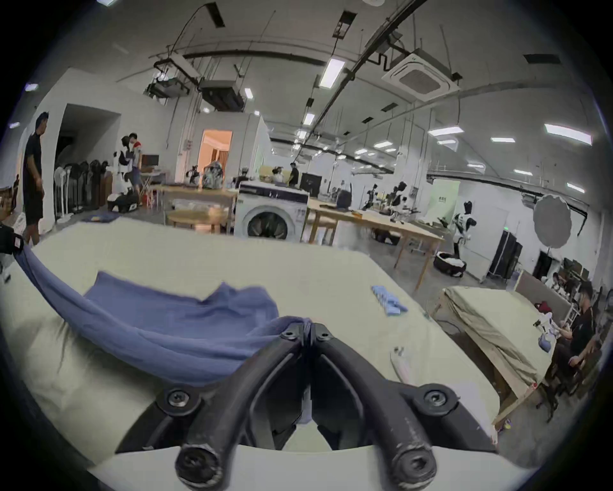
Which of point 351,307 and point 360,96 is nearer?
point 351,307

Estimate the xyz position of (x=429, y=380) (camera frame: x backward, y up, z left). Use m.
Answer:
(-0.309, -0.347, -0.317)

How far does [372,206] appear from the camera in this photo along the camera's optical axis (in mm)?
6452

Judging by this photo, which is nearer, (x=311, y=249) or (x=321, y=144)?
(x=311, y=249)

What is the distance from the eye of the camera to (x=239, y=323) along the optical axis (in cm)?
41.7

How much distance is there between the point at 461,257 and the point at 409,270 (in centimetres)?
158.6

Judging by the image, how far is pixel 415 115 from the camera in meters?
4.844

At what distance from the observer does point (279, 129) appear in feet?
25.233

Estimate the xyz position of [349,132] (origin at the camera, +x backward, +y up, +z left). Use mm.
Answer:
(-8172, 5895, -2249)

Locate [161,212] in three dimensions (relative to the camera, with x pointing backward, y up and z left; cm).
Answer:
(-296.3, 68.5, 302.6)

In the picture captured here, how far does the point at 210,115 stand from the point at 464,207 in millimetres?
7907

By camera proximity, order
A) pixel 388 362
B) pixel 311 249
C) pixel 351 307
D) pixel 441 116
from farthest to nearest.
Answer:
pixel 441 116 > pixel 311 249 > pixel 351 307 > pixel 388 362

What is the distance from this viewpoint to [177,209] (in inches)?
68.68

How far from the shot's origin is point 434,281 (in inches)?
102.53

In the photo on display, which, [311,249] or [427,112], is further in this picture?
[427,112]

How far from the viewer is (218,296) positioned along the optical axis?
440 mm

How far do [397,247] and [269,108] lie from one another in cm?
834.7

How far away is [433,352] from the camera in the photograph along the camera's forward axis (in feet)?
1.353

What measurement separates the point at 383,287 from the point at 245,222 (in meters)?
1.198

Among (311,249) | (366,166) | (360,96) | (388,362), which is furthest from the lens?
(366,166)

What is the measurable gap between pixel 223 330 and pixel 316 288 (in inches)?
14.85

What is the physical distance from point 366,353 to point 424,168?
24.159 ft

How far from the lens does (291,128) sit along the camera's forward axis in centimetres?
771.9
